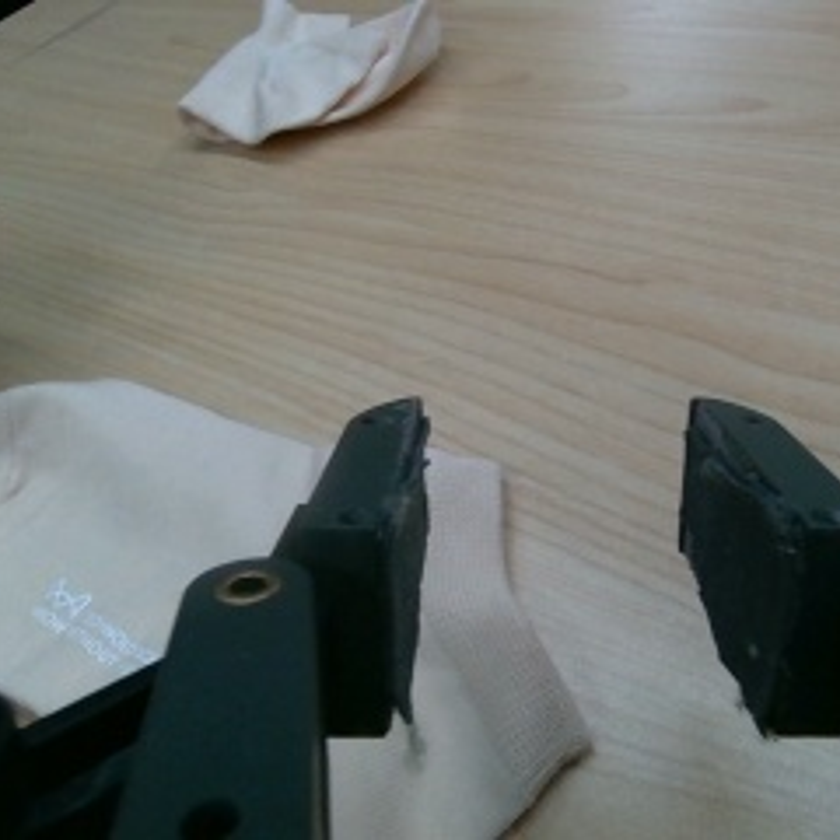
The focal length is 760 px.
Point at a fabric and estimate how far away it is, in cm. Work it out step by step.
Pixel: (313, 68)
Opposite edges: (208, 71), (418, 71)
Size in pixels = 418 − 208 = 210 px
True size ≈ 8.7 cm
Depth = focal length × true size / size in pixels = 760 × 8.7 / 210 = 31.5 cm
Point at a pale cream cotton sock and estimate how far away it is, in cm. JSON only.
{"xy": [61, 498], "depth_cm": 19.6}
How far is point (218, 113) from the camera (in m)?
0.297
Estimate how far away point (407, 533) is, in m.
0.080
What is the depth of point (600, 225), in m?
0.229
